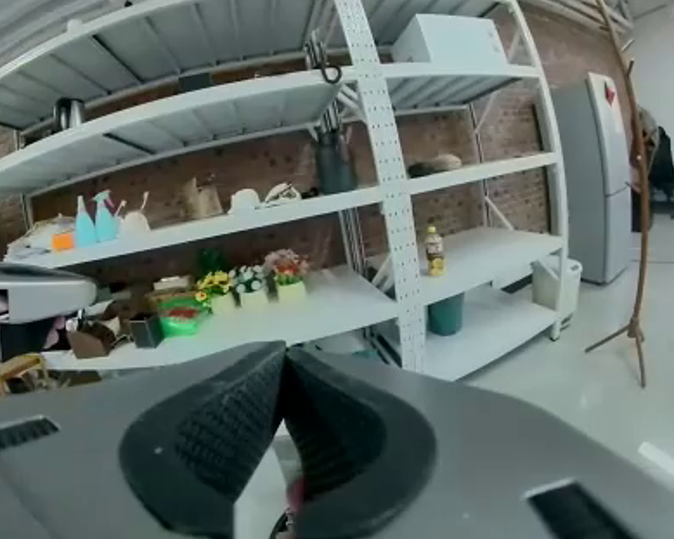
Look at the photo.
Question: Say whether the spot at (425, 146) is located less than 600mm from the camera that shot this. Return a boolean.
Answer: false

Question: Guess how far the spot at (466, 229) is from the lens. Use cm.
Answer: Estimated at 176.9cm.

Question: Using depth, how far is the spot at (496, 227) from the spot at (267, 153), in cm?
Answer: Roughly 150.4cm.

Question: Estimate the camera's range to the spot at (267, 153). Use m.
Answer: I'd say 1.301m.

